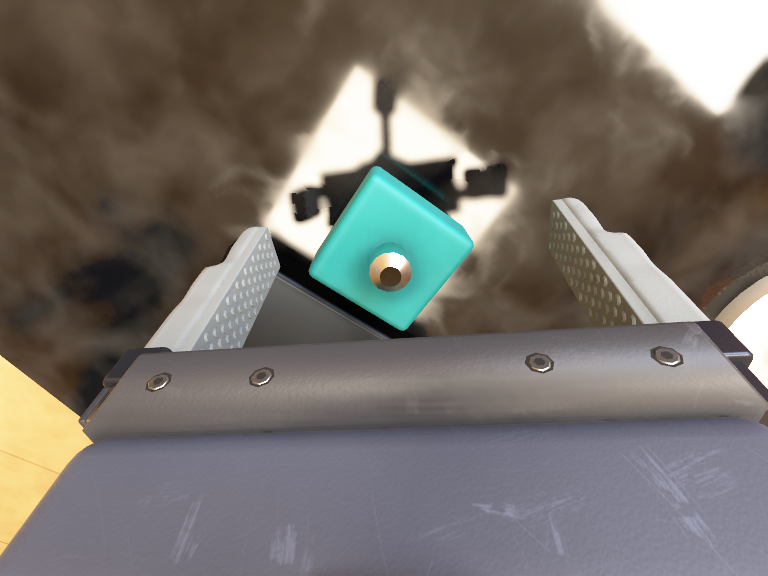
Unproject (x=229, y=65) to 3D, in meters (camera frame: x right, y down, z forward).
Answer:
(-0.067, -0.097, 0.173)

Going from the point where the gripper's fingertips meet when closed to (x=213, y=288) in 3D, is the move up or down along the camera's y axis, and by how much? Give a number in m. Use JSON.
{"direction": "down", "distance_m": 0.022}

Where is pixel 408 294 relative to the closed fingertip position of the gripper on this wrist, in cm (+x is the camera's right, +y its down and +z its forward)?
(0.1, 2.4, 0.4)

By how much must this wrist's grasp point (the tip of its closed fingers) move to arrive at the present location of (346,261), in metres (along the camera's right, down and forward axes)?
(-0.024, 0.011, -0.002)

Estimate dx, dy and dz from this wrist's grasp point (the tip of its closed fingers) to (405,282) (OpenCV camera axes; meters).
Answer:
(-0.001, 0.019, -0.013)

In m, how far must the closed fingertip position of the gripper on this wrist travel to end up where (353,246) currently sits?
0.02

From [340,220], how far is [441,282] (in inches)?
1.89

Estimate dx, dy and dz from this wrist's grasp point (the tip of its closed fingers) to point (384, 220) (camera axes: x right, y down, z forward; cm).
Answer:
(-0.9, -0.4, -0.9)

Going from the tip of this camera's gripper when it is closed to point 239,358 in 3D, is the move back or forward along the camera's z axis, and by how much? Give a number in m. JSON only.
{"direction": "back", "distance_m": 0.082}

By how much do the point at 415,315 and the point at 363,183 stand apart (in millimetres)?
59

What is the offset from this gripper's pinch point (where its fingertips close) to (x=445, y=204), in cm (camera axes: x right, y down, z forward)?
(2.1, -2.0, 3.6)

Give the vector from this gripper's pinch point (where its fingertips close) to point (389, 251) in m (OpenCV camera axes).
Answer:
(-0.007, 0.008, -0.015)

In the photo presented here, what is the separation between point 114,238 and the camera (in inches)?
8.12

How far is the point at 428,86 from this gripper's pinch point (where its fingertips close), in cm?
7.0

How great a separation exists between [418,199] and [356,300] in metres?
0.05

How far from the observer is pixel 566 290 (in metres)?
0.22

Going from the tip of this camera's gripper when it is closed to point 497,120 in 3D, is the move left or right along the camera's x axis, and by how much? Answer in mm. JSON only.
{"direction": "right", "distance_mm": 43}

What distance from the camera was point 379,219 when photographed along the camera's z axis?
0.501 feet

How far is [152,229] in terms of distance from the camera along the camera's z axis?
0.670 ft

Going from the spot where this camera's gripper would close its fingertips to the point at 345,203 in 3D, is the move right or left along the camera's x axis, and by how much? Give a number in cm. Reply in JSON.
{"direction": "left", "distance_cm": 2.8}
